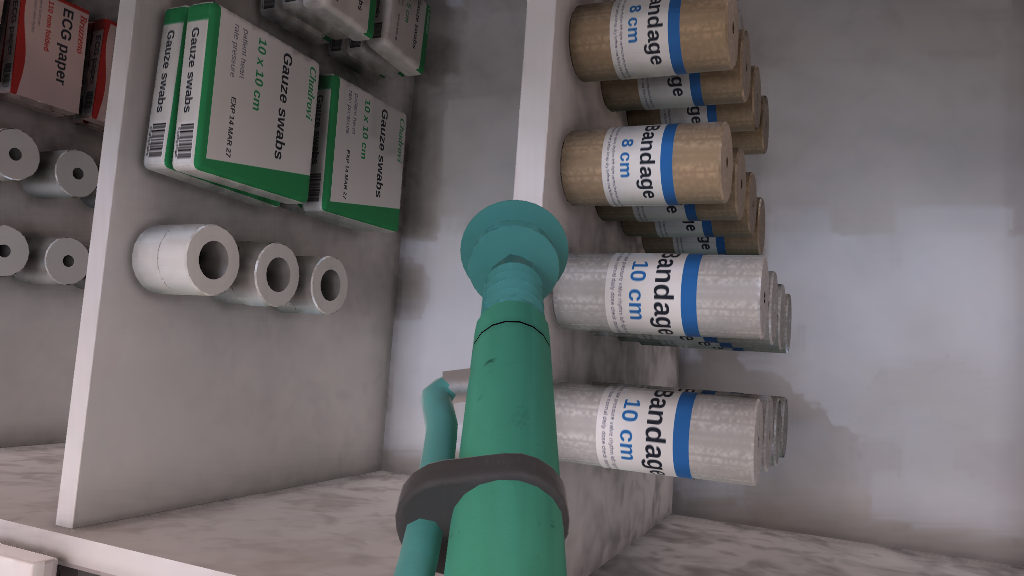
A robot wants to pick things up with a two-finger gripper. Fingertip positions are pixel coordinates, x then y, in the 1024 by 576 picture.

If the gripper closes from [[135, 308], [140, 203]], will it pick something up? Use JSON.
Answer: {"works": false, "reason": "slips"}

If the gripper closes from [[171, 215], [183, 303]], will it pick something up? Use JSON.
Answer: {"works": true}

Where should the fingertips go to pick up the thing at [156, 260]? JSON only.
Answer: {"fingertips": [[178, 209], [178, 309]]}

